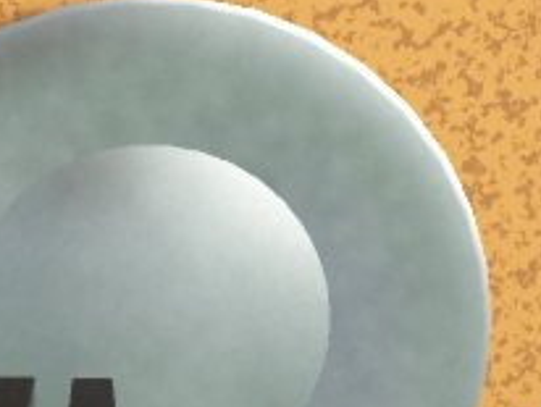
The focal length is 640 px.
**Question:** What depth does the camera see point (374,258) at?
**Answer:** Approximately 247 mm.

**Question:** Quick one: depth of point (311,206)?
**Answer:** Approximately 240 mm.

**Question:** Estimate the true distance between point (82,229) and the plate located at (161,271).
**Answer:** Approximately 33 mm.

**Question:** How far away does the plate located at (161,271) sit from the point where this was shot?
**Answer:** Approximately 234 mm.

